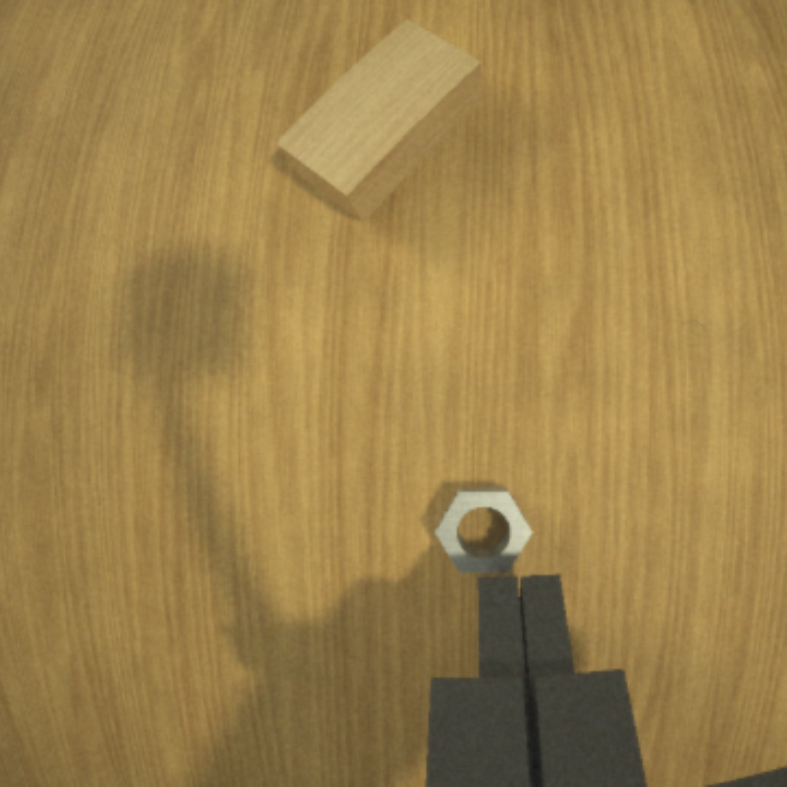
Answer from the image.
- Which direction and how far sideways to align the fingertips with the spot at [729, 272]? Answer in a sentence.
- Taken left-right from the claw, the spot at [729, 272] is located 8.0 cm to the right.
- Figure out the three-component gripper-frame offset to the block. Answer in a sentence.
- To bring the fingertips to the block, the gripper must move 4.1 cm to the left, 11.8 cm up and 8.3 cm forward.
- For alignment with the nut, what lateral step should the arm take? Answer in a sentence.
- The side-to-side move that centers the gripper on the nut is 0.9 cm to the left.
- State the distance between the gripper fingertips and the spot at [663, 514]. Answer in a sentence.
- Measured from the fingertips, the spot at [663, 514] is 6.1 cm away.
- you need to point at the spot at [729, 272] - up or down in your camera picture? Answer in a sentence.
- In my own camera frame, to point at the spot at [729, 272] I have to go up.
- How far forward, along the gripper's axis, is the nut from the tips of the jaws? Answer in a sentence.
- Projected onto the approach axis, the distance from the fingertips to the nut comes to 1.8 cm.
